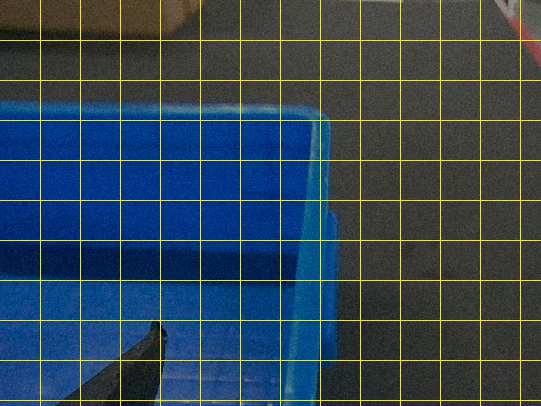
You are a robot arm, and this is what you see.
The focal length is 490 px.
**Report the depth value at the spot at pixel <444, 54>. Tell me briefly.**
Roughly 96.3cm from the viewpoint.

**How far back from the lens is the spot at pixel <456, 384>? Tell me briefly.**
Looks like 37.6cm.

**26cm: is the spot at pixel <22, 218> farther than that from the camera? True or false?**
True.

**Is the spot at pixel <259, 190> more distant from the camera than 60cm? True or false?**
False.

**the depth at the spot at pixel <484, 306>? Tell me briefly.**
44.1cm from the camera.

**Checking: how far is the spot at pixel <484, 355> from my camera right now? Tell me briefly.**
That's 39.7cm.

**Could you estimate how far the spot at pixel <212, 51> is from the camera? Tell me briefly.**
I'd say 100.8cm.

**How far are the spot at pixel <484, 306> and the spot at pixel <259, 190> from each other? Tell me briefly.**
They're about 23.9cm apart.

